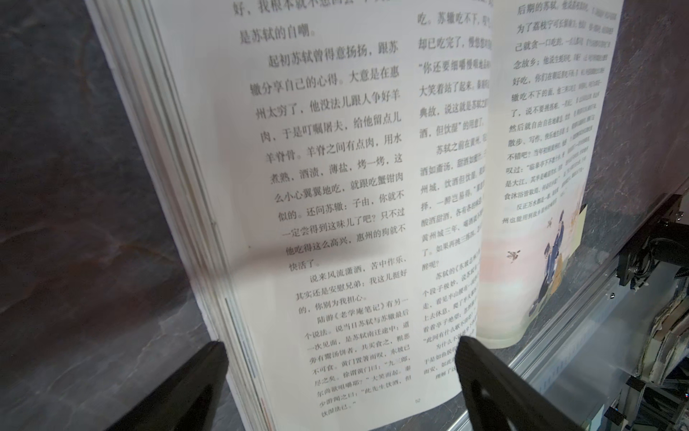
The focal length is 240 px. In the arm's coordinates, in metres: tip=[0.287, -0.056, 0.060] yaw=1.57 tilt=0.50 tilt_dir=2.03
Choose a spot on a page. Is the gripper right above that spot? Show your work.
Page: pixel (553, 39)
Going straight down, the gripper lands at: (308, 294)
Error right in the picture ~ 0.137 m
Error up in the picture ~ 0.125 m
Picture right, in the arm's axes = (cos(yaw), sin(yaw)) = (cos(1.57), sin(1.57)) = (0.001, 1.000)
Picture up, in the arm's axes = (-sin(yaw), cos(yaw)) = (-1.000, 0.001)
Move = error right * picture right + error up * picture up = 0.137 * (0.001, 1.000) + 0.125 * (-1.000, 0.001) = (-0.125, 0.137) m
Target = tip + move = (0.287, -0.056) + (-0.125, 0.137) = (0.162, 0.081) m
Distance to move = sqrt((-0.125)**2 + 0.137**2) = 0.185 m
Lined up (within 0.02 m)? 0.185 >= 0.02, so no
